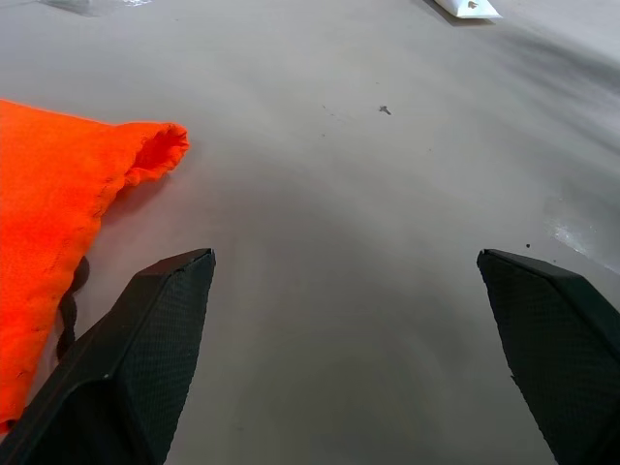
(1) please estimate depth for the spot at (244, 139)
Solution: 17.7 centimeters.
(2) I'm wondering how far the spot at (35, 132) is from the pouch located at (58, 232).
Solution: Best guess: 5.3 centimeters.
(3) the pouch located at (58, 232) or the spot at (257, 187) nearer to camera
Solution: Pretty sure it's the pouch located at (58, 232).
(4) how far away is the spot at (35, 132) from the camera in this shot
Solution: Approximately 14.2 centimeters.
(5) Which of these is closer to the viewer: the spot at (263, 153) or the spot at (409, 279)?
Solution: It looks like the spot at (409, 279) is nearer.
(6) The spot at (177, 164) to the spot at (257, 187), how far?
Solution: Close to 3.3 centimeters.
